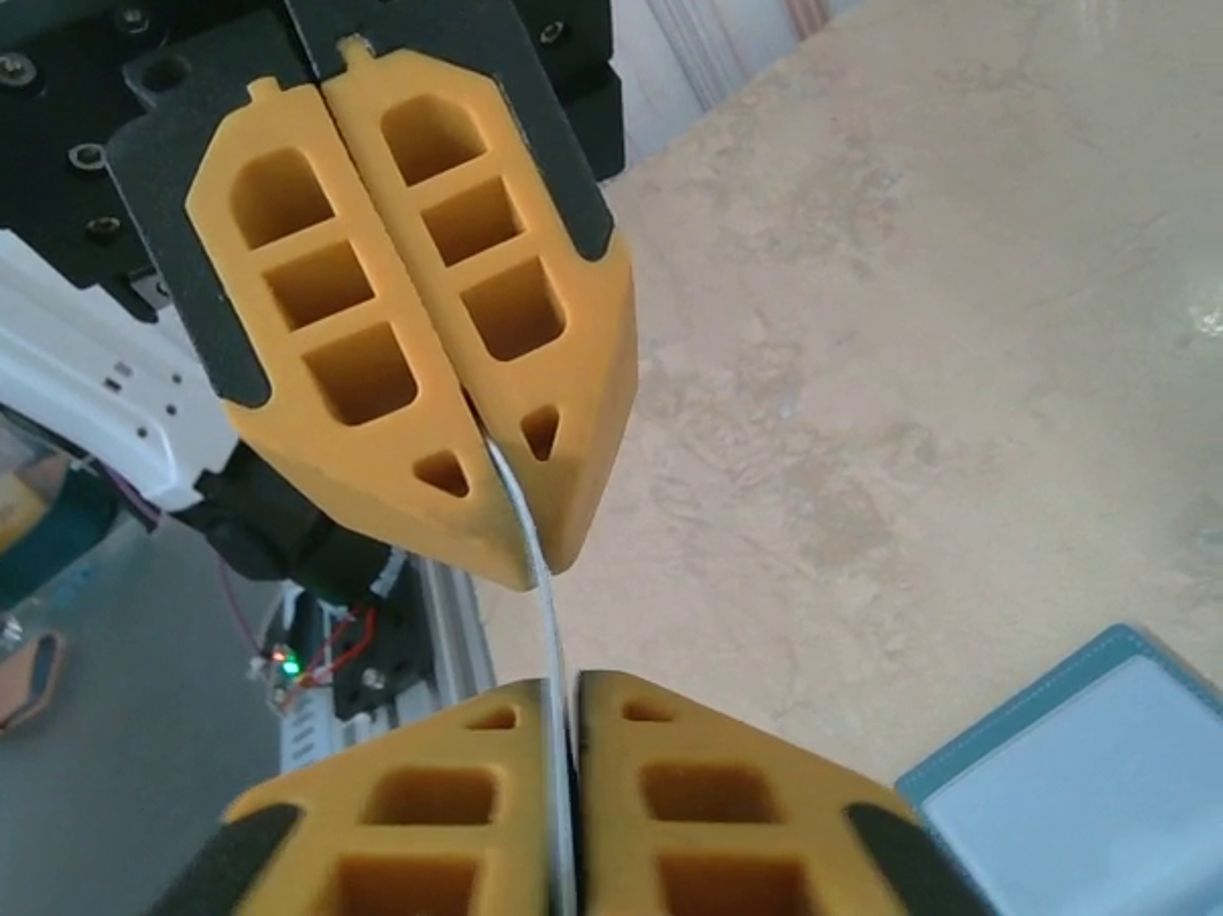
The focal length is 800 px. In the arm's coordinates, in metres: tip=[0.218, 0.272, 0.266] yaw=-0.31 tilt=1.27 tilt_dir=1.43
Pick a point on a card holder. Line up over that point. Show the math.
Card holder: at (1122, 774)
Where the gripper would land: below the picture
Error right in the picture ≈ 0.069 m
Error up in the picture ≈ 0.057 m
Picture right, in the arm's axes = (cos(yaw), sin(yaw)) = (cos(-0.31), sin(-0.31)) = (0.952, -0.305)
Picture up, in the arm's axes = (-sin(yaw), cos(yaw)) = (0.305, 0.952)
Move = error right × picture right + error up × picture up = 0.069 × (0.952, -0.305) + 0.057 × (0.305, 0.952) = (0.083, 0.033) m
Goal = tip + move = (0.218, 0.272) + (0.083, 0.033) = (0.301, 0.305) m
Distance to move = √(0.083² + 0.033²) = 0.089 m
Lined up already (within 0.02 m)? 0.089 ≥ 0.02, so no
